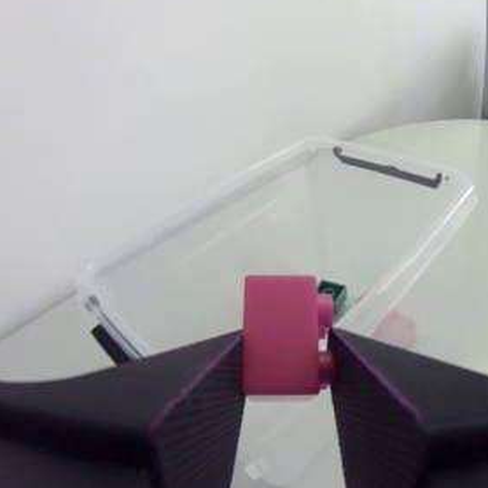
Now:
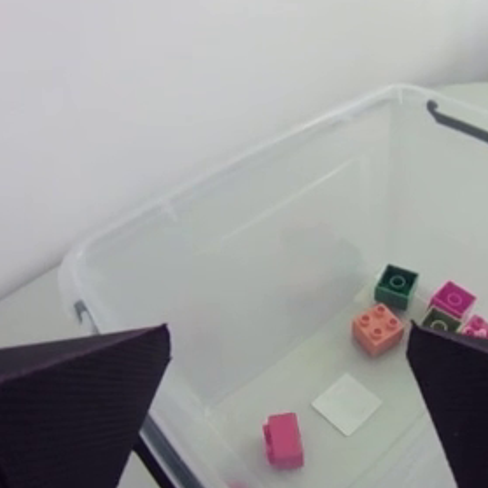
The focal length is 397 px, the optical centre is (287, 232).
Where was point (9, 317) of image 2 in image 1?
[15, 347]
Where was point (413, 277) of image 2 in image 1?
[341, 288]
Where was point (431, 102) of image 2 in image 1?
[336, 148]
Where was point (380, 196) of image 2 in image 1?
[306, 225]
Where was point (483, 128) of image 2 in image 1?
[376, 162]
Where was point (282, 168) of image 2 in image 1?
[224, 207]
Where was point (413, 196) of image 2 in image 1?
[333, 222]
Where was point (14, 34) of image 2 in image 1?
[14, 110]
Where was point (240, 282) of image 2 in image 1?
[201, 291]
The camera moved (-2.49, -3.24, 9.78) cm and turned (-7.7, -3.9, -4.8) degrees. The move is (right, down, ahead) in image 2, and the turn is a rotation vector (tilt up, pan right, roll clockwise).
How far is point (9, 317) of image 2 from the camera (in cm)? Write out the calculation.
Same point in image 1: (15, 347)
Lens distortion: too large to triangulate
Depth ≈ 37.0 cm
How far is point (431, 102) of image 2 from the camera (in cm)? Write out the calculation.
Same point in image 1: (336, 148)
Lens distortion: too large to triangulate
Depth ≈ 28.1 cm
